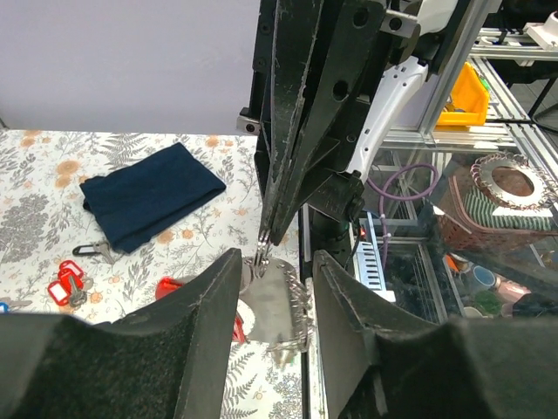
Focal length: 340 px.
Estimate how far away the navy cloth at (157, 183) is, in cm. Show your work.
Actual span ≈ 21.7 cm
Endpoints: (98, 223), (195, 159)
Span in the image = sqrt((195 - 98)^2 + (223 - 159)^2) = 116 px
Distance from the camera = focal length * actual span / span in the image = 340 * 21.7 / 116 = 63.6 cm
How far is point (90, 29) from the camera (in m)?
0.65
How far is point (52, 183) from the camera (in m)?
0.67
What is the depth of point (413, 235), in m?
0.62
